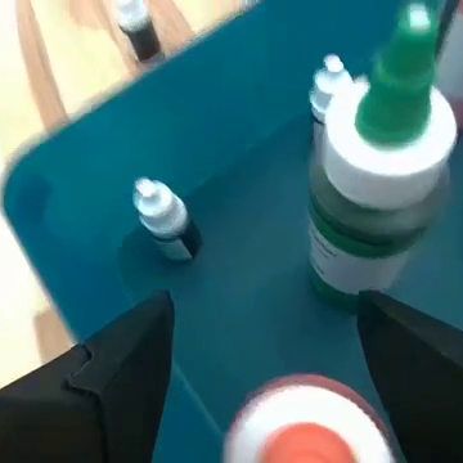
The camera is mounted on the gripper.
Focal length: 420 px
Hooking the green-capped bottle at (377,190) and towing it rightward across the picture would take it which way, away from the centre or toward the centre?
away from the centre
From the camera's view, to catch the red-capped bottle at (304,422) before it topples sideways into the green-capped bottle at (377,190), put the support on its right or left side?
right
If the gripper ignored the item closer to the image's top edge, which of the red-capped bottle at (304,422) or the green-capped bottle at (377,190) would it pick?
the red-capped bottle
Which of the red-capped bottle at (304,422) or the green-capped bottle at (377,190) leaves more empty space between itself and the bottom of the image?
the green-capped bottle
